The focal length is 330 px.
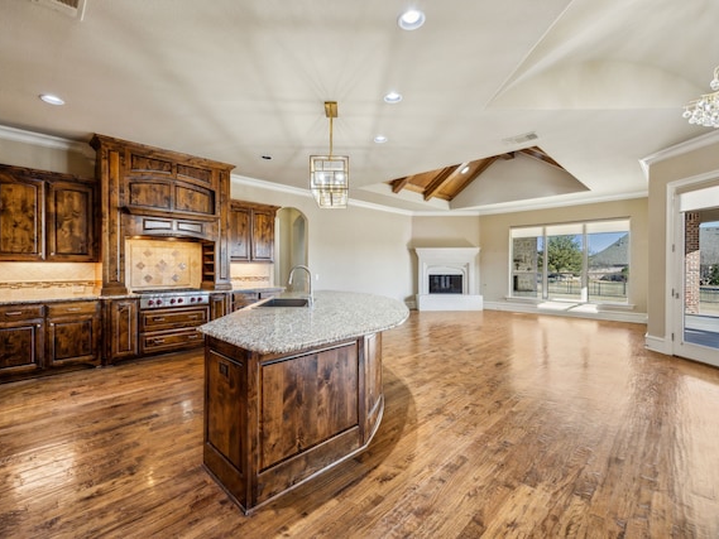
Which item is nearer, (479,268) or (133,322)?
(133,322)

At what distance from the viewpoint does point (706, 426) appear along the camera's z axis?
103 inches

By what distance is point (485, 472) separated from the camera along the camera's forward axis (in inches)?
80.3

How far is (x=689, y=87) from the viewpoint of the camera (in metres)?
3.60

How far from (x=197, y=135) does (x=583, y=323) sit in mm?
8095

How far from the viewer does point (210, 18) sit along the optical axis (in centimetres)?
216

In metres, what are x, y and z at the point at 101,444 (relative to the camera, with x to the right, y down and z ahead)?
(-1.80, 1.23, 2.29)

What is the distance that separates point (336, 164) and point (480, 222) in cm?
740

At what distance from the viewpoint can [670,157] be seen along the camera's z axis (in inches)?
185

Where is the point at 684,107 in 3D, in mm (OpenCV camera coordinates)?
(3234, -1613, 3349)

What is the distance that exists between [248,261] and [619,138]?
18.8ft

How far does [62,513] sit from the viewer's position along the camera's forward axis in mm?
1658

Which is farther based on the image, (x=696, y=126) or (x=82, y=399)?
(x=696, y=126)

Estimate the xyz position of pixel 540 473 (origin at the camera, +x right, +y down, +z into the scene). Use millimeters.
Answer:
(1094, 1241, 2026)

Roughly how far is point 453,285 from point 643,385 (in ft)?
19.7

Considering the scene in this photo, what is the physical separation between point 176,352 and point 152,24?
3879mm

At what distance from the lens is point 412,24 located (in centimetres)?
222

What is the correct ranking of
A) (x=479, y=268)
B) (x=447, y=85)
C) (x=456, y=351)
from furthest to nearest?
1. (x=479, y=268)
2. (x=456, y=351)
3. (x=447, y=85)

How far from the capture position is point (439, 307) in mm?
9095

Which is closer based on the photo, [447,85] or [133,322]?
[447,85]

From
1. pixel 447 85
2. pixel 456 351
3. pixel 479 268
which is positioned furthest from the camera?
pixel 479 268

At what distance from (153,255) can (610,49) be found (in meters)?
6.08

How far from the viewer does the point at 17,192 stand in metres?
3.60
